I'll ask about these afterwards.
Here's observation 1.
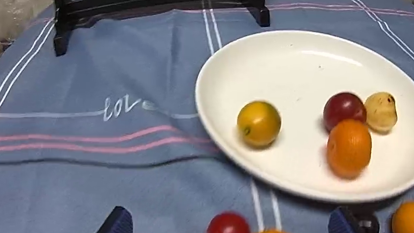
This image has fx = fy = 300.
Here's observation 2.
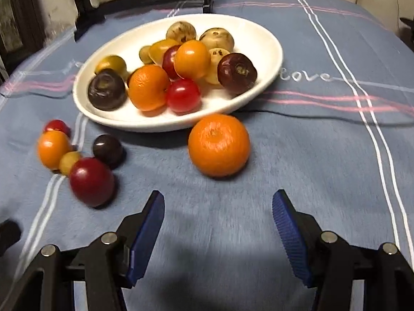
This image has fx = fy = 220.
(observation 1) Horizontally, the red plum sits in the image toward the right.
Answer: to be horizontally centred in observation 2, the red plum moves right.
